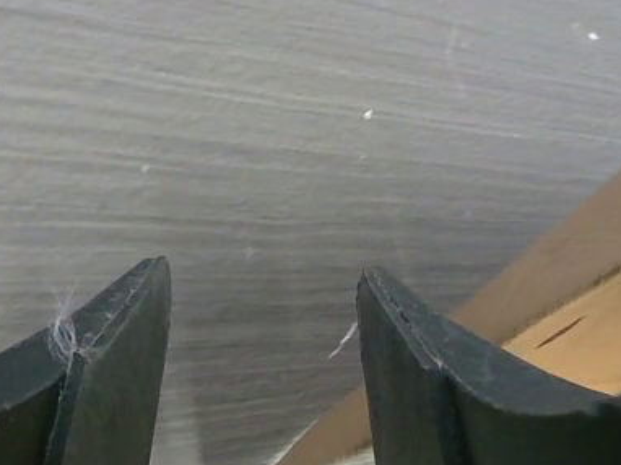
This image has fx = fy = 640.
Q: Relative to the camera, is the point at (200, 421) nearer than the point at (405, 418)? Reply YES or NO.
A: NO
Q: Which is closest to the camera between the point at (612, 112) and the point at (444, 306)? Answer in a sentence.
A: The point at (444, 306) is closer to the camera.
Q: I want to know how far the point at (444, 306) is from the point at (200, 421). Answer in a sentence.
A: The distance is about 13.8 cm.
Q: Check: the point at (561, 54) nearer than 30 cm to camera? Reply YES or NO.
A: NO
